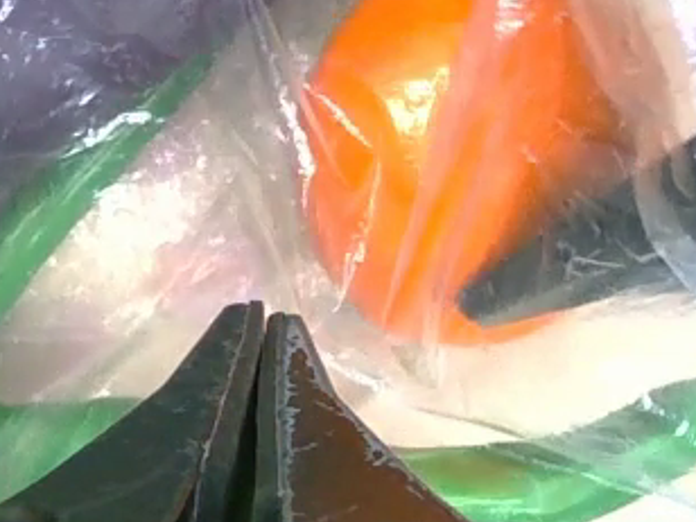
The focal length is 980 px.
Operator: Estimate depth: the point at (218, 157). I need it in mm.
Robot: about 213 millimetres
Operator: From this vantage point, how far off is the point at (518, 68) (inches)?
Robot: about 6.0 inches
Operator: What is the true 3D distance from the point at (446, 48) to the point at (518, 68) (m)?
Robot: about 0.015 metres
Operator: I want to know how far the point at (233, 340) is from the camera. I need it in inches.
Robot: about 4.9 inches
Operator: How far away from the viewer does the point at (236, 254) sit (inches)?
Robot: about 8.5 inches
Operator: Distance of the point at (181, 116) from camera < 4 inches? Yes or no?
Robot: no
